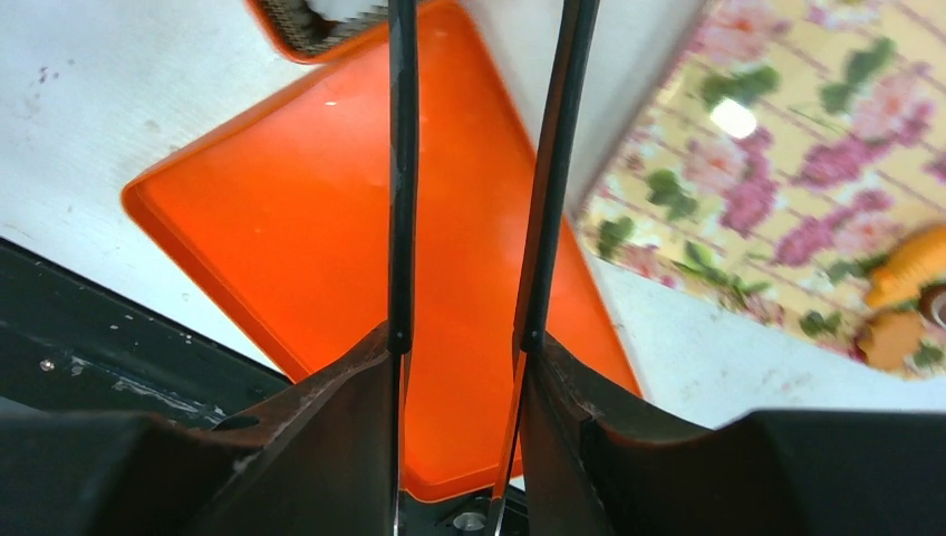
> fingers to the floral tray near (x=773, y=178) how far
approx 21.0 centimetres
> Quick one: lateral offset from the jaws to the orange lid?
Probably 11.1 centimetres left.
> If we only count the gripper's forward direction, how far is the orange lid from the fingertips?
Around 11.4 centimetres to go.
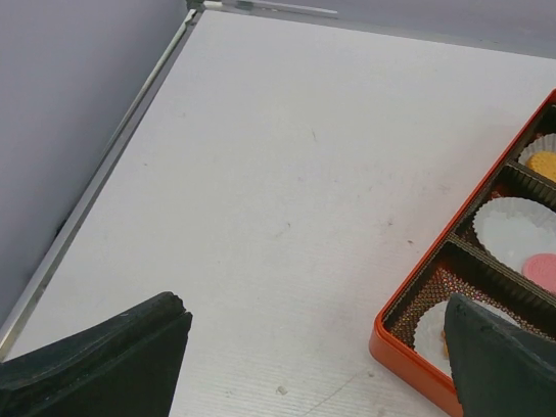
> fingers to the yellow cookie near (x=547, y=163) how far
approx 38.2 centimetres
> Quick one: lateral offset from the jaws to the pink cookie near (x=547, y=268)?
Probably 19.5 centimetres right.
> If we only count the gripper's forward direction, how far is the pink cookie near (x=547, y=268) from the fingertips?
Around 15.1 centimetres to go.
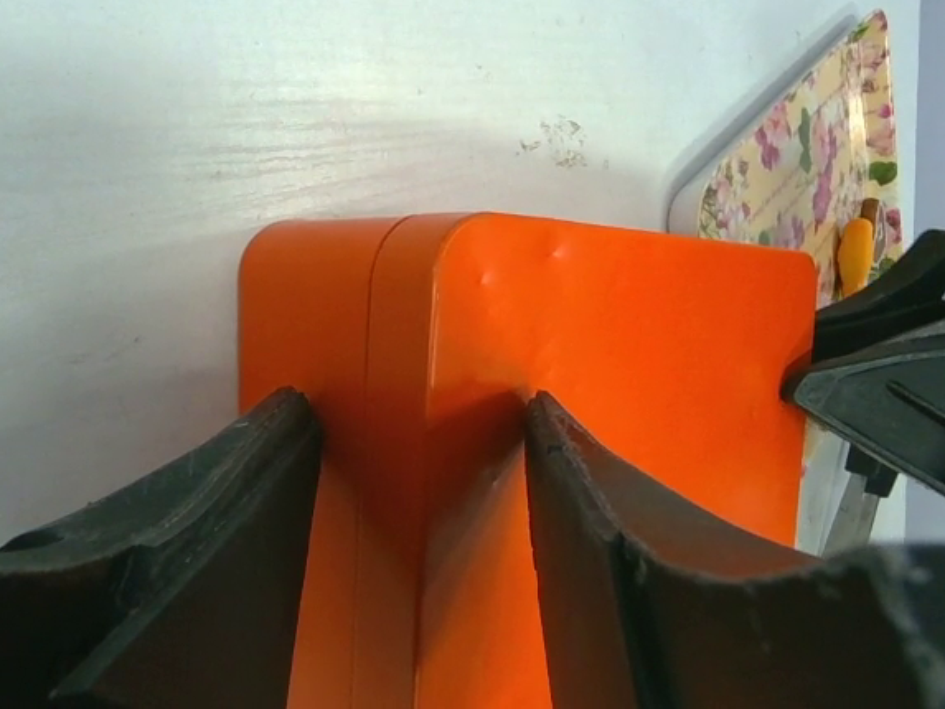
> fingers to the floral tray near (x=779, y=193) how far
approx 32.0 centimetres
